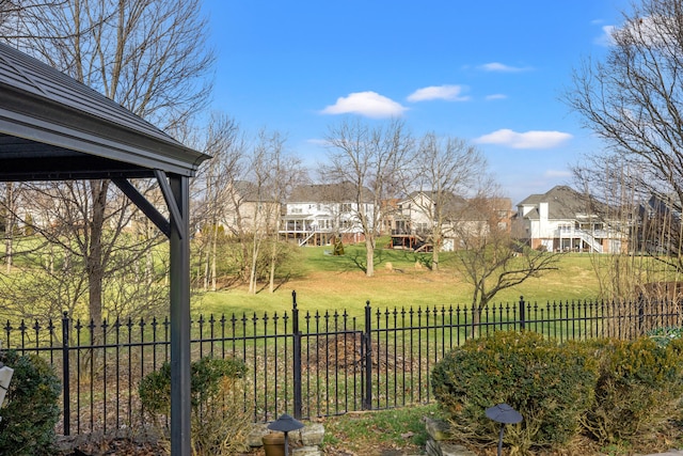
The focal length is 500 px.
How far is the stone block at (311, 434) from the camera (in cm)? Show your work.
Edge pixels: (299, 433), (324, 433)
Physical size ≈ 26.4 cm
Size in the image = 324 - 299 = 25 px
Depth = focal length × physical size / size in the image = 500 × 26.4 / 25 = 528.0 cm
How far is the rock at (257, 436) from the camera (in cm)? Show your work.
Edge pixels: (264, 423), (251, 447)
Physical size ≈ 29.2 cm
Size in the image = √((264 - 251)² + (447 - 423)²) = 27 px
Depth = focal length × physical size / size in the image = 500 × 29.2 / 27 = 540.7 cm
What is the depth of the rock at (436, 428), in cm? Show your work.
Edge pixels: (425, 428), (448, 428)
Physical size ≈ 24.9 cm
Size in the image = 448 - 425 = 23 px
Depth = focal length × physical size / size in the image = 500 × 24.9 / 23 = 541.3 cm
